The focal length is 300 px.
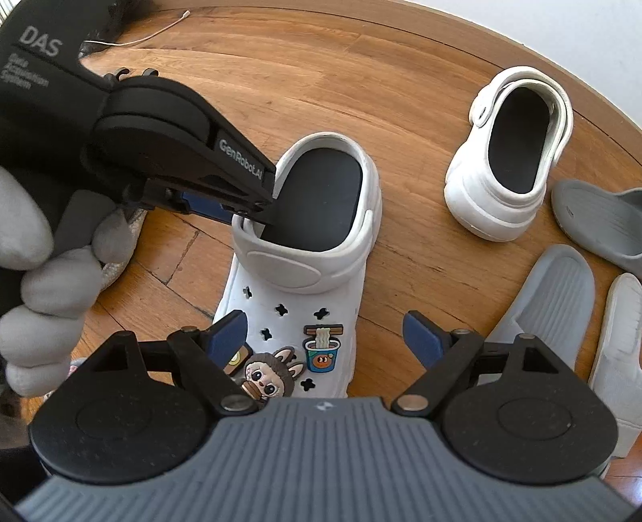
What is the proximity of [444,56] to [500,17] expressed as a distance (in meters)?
0.142

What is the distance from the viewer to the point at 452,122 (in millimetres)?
278

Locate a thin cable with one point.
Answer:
(147,38)

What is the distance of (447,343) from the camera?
95 mm

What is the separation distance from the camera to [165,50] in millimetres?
353

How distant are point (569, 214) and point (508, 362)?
0.900ft

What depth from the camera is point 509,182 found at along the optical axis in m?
0.212

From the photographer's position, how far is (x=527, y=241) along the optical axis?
0.831 feet

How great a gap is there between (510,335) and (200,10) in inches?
26.47

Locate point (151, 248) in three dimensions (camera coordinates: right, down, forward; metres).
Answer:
(-0.173, 0.004, 0.264)

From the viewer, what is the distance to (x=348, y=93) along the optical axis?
0.945 ft

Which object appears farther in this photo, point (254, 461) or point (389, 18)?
point (389, 18)

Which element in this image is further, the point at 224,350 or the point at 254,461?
the point at 224,350

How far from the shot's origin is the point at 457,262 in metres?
0.251

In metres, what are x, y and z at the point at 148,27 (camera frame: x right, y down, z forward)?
(-0.363, -0.447, 0.412)

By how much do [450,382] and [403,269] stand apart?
0.192 meters

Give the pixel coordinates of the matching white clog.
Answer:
(510, 160)

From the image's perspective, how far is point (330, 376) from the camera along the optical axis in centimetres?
16.3

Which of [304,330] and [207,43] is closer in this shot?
[304,330]
